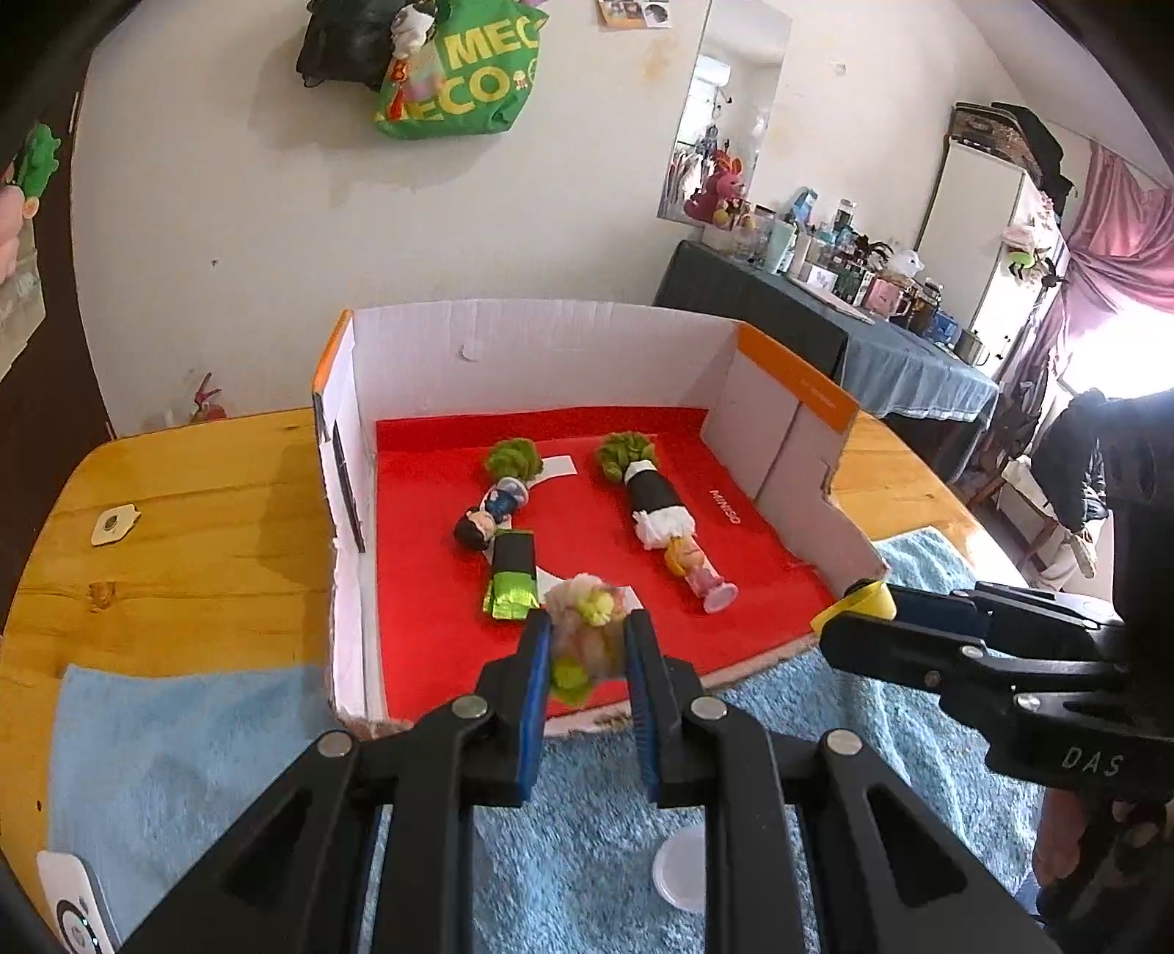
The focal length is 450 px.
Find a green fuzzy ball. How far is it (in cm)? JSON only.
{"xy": [625, 448], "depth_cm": 29.9}
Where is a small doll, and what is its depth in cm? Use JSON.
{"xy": [588, 614], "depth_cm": 11.2}
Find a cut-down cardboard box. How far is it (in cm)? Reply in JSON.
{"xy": [776, 428], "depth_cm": 29.1}
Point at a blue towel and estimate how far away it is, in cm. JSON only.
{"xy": [585, 879], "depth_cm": 13.1}
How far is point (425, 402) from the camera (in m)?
0.273
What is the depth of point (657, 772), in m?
0.066
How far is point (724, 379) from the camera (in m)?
0.336
